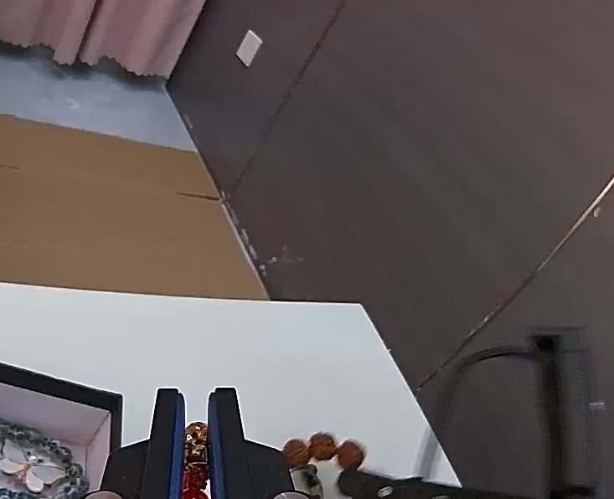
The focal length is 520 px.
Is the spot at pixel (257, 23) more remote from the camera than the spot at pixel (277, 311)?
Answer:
Yes.
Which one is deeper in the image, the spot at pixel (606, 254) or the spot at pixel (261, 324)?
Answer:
spot at pixel (606, 254)
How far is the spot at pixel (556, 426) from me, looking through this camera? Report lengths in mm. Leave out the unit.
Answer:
212
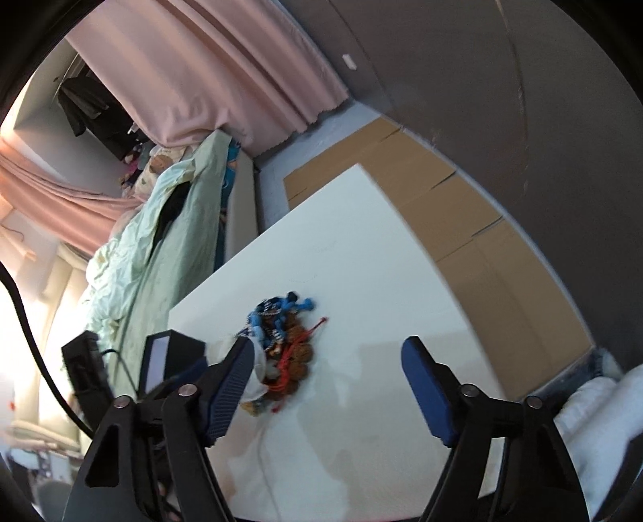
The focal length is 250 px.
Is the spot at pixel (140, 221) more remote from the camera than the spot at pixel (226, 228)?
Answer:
Yes.
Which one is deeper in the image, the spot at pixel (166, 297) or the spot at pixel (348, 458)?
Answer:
spot at pixel (166, 297)
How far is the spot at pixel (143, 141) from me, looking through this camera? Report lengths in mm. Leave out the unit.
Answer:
1840
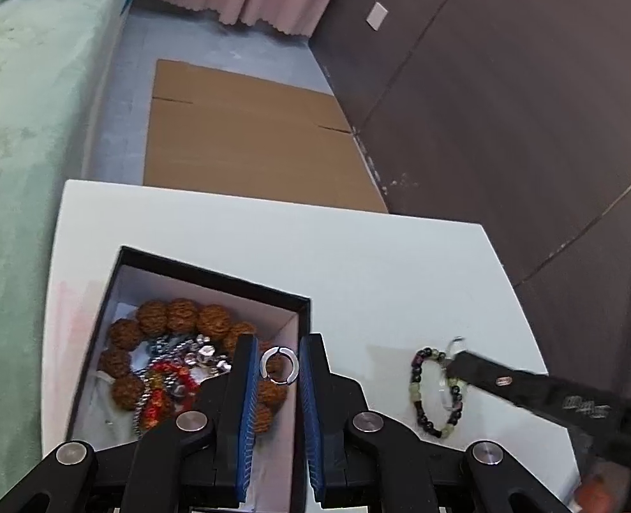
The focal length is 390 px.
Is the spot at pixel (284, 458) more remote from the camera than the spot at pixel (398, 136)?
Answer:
No.
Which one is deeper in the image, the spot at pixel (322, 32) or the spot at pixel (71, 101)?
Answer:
spot at pixel (322, 32)
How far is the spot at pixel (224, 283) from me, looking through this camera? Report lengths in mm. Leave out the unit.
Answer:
197
